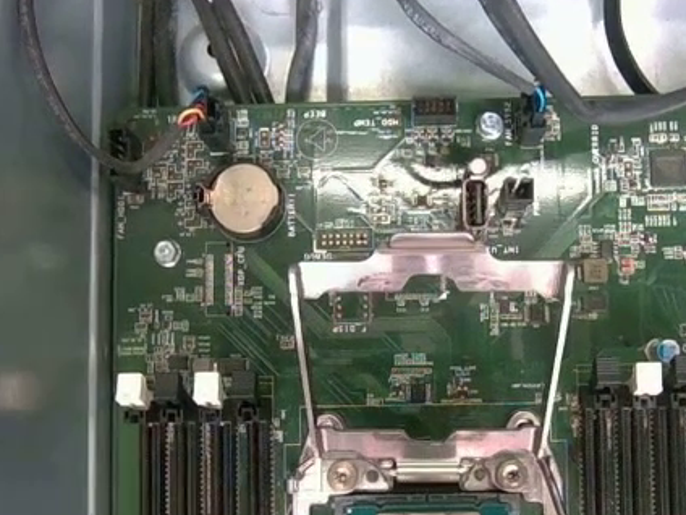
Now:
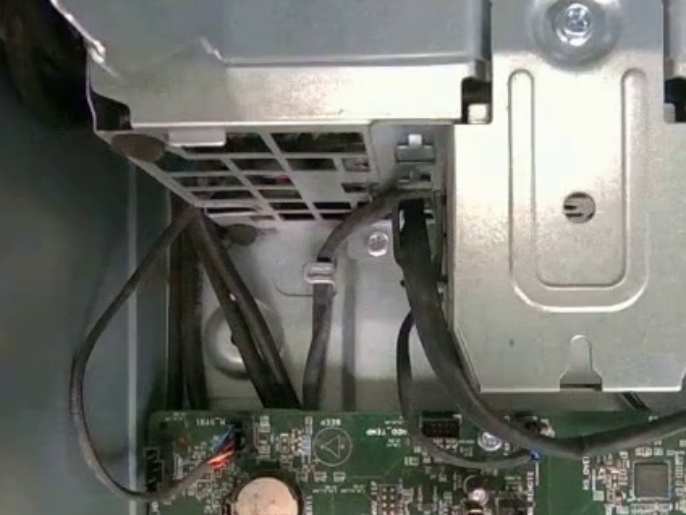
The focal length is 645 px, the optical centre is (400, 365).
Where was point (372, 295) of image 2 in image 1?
[360, 7]
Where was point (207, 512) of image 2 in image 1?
[179, 215]
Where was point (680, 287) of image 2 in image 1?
out of view
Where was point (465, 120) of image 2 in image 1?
out of view
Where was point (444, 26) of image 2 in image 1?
out of view
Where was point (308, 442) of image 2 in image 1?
[290, 136]
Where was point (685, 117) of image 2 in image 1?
out of view
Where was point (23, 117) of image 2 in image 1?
out of view
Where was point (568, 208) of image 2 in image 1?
out of view
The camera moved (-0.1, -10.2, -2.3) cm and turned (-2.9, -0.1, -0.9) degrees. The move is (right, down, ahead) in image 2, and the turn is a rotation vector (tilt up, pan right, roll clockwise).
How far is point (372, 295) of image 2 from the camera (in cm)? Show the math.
In image 1: (360, 7)
Lens distortion: small
With the camera's turn undone = (360, 7) rotated by (2.9, 0.1, 0.9) degrees = (366, -38)
Shift in y = -38 - 295 = -333 px
Pixels from centre = -38 - 365 = -403 px
Depth = (focal length * move down - pixels from centre * move ahead) / shift = (645 * (-10.2) - (-403) * (-2.3)) / (-333) = (-6579 - 926.9) / (-333) = -7505.9 / (-333) = 22.5 cm
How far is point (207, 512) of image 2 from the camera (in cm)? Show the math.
In image 1: (179, 215)
Lens distortion: small
With the camera's turn undone = (179, 215) rotated by (2.9, 0.1, 0.9) degrees = (180, 177)
Shift in y = 177 - 512 = -335 px
Pixels from centre = 177 - 365 = -188 px
Depth = (focal length * move down - pixels from centre * move ahead) / shift = (645 * (-10.2) - (-188) * (-2.3)) / (-335) = (-6579 - 432.4) / (-335) = -7011.4 / (-335) = 20.9 cm
